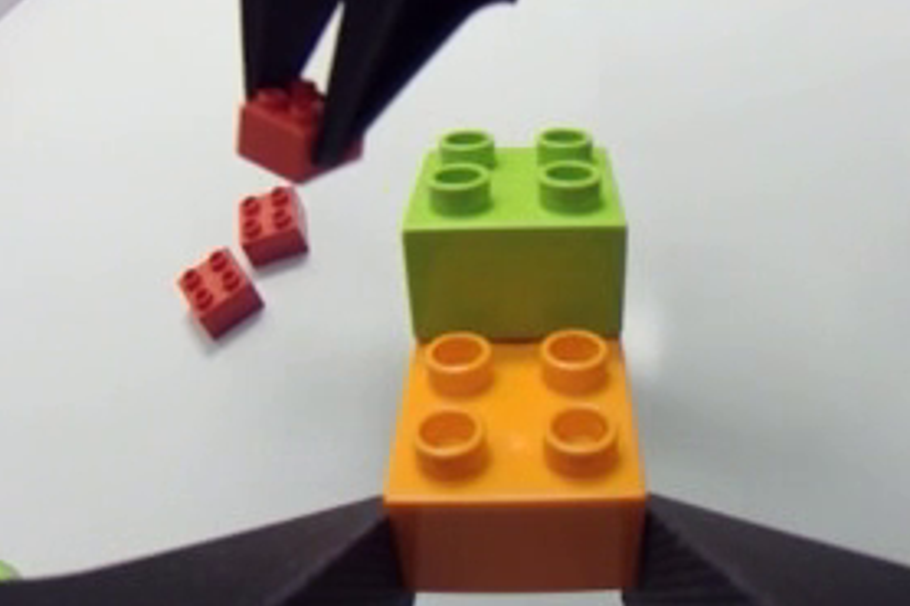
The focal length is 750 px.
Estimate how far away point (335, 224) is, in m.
0.38
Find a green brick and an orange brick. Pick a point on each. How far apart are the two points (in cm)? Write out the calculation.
Green brick: pixel (515, 227), depth ≈ 10.0 cm
Orange brick: pixel (515, 463), depth ≈ 8.9 cm
Difference in the image plane ≈ 3.0 cm
Depth difference = 10.0 - 8.9 = 1.1 cm
Total distance = sqrt(difference in the image plane^2 + depth difference^2) = sqrt(3.0^2 + 1.1^2) = 3.2 cm
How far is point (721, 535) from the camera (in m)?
0.07
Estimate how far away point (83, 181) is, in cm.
43.0
